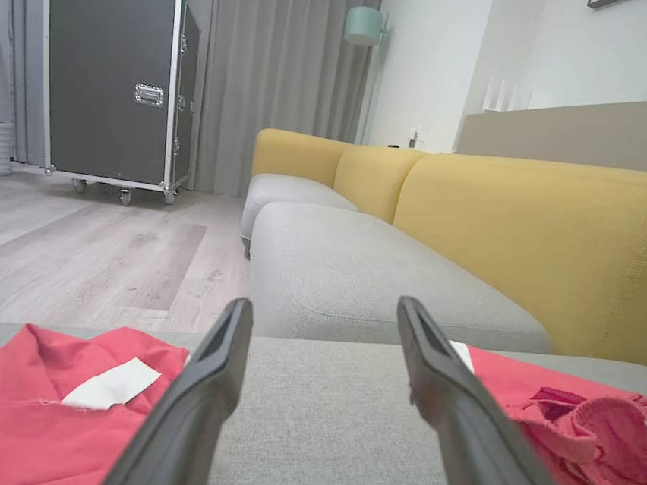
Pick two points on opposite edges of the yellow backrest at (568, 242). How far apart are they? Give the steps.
True span: about 40.7 cm
Edge pixels: (551, 339), (582, 165)
Span in the image = sqrt((582 - 551)^2 + (339 - 165)^2) = 177 px
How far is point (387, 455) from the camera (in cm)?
26.8
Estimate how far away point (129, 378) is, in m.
0.251
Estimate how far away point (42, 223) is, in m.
1.746
